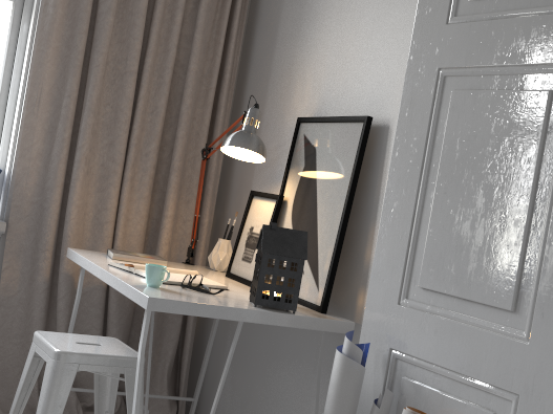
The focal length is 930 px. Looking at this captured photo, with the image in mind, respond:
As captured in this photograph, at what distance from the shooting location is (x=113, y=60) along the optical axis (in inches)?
146

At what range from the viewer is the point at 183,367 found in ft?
12.5

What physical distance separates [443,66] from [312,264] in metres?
0.86

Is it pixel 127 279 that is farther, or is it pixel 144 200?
pixel 144 200

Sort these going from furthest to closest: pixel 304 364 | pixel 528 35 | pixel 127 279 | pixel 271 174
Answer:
pixel 271 174, pixel 304 364, pixel 127 279, pixel 528 35

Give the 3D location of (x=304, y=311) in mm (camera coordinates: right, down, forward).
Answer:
(83, 313, 2805)

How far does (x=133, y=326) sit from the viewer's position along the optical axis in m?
3.83

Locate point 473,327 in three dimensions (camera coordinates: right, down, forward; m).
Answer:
(0.45, 0.27, 2.18)

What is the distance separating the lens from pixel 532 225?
2.09m

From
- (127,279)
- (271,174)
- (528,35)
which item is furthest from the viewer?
(271,174)

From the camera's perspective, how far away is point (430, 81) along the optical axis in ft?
7.89

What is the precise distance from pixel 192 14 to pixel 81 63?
538 millimetres

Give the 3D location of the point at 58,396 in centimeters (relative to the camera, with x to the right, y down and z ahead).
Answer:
(-66, 58, 278)

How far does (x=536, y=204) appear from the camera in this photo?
209 cm

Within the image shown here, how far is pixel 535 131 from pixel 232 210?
1.91m

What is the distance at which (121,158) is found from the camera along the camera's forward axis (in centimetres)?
369

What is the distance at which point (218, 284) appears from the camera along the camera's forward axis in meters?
3.02

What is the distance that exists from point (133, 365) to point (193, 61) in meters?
1.40

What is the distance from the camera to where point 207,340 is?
389 cm

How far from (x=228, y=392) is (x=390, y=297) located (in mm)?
1378

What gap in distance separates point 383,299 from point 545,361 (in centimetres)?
53

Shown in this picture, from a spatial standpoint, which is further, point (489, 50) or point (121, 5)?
point (121, 5)

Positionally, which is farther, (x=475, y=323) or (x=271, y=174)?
(x=271, y=174)
